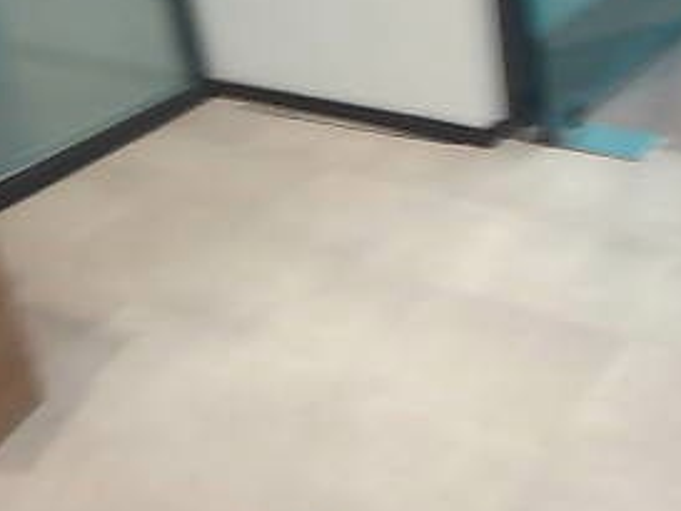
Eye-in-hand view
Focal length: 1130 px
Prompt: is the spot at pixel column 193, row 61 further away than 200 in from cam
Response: no

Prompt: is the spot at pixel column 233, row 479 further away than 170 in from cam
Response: no

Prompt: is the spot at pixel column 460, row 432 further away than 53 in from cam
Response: yes

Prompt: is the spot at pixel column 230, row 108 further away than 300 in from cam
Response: no

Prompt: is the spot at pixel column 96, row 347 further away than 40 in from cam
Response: yes

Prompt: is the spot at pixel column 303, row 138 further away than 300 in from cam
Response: no

